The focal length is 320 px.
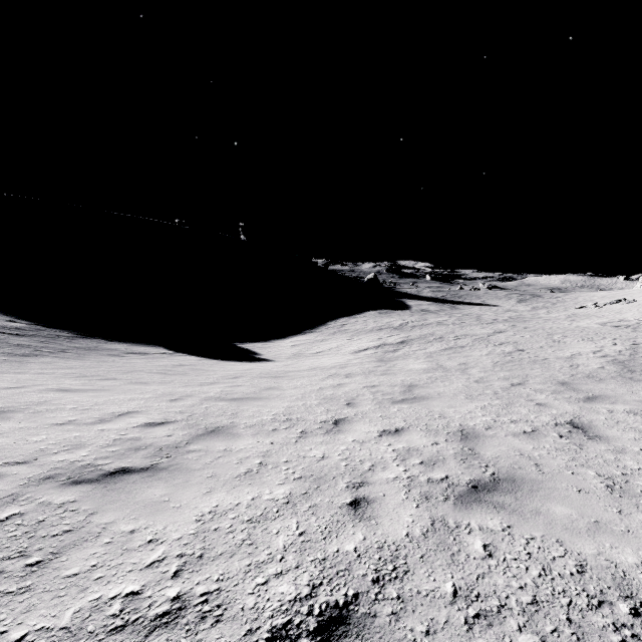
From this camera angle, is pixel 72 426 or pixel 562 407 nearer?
pixel 72 426

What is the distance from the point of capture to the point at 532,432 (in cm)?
519

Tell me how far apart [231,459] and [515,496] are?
3.36 meters

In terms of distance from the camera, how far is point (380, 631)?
6.15ft

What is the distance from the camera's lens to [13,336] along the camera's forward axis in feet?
57.5

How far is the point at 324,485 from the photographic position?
356cm

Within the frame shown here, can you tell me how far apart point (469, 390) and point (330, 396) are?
3728 millimetres

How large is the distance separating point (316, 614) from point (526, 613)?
132 cm

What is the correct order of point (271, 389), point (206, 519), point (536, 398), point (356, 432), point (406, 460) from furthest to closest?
point (271, 389), point (536, 398), point (356, 432), point (406, 460), point (206, 519)

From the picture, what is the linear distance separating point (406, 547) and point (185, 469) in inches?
109

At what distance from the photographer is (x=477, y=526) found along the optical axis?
9.33ft

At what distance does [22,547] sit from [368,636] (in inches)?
106

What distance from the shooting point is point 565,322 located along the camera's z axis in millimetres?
27297

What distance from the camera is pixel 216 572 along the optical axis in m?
2.30

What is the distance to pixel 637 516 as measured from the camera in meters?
3.06

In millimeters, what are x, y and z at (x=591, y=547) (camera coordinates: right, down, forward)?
(2209, 1848, 2623)

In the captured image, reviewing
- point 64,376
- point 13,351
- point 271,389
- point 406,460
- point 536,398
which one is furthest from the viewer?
point 13,351

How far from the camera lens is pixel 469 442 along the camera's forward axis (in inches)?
188

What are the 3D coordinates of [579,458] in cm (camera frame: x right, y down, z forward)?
(344, 184, 428)

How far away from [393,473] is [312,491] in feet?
3.35

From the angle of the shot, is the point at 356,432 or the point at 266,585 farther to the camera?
the point at 356,432

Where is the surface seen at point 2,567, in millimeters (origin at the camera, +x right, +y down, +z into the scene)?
(-2294, 1774, 2312)

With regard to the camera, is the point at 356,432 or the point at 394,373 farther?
the point at 394,373
